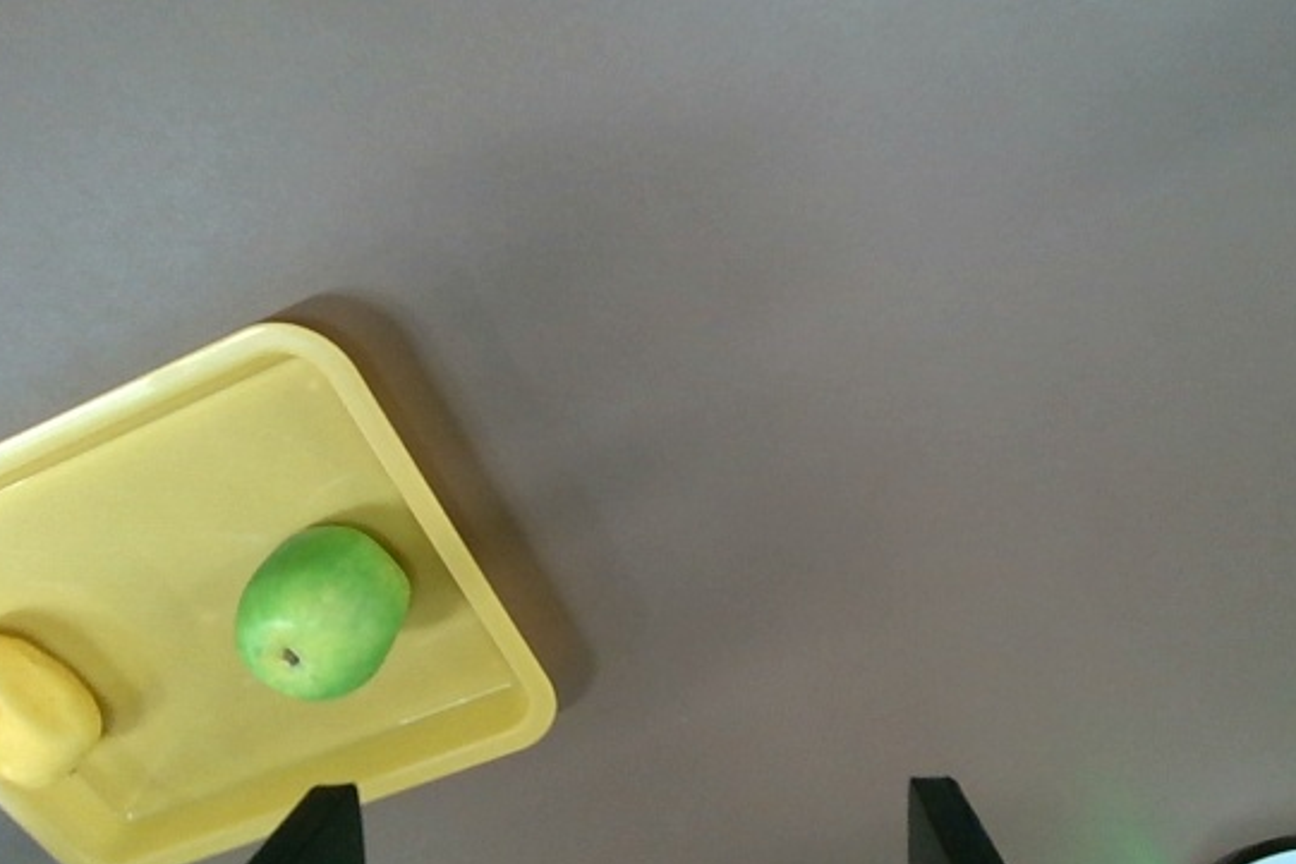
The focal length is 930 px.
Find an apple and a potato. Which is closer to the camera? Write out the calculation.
Apple: at (322, 609), depth: about 42.6 cm
Potato: at (13, 709), depth: about 47.9 cm
Compare the depths: 42.6 < 47.9
Closer: apple
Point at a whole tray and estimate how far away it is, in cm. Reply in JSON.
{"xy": [465, 599], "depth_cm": 50.0}
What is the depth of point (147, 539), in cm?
48.4
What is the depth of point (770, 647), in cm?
51.9
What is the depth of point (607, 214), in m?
0.415
